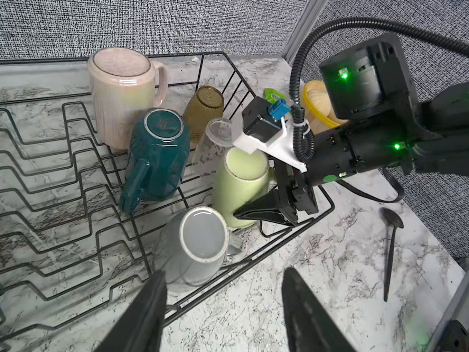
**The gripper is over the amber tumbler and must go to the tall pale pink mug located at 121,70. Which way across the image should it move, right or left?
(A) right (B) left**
(B) left

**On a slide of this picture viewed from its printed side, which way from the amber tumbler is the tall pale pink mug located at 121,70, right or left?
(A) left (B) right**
(A) left

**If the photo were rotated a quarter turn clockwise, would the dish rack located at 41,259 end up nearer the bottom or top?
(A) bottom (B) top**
(B) top

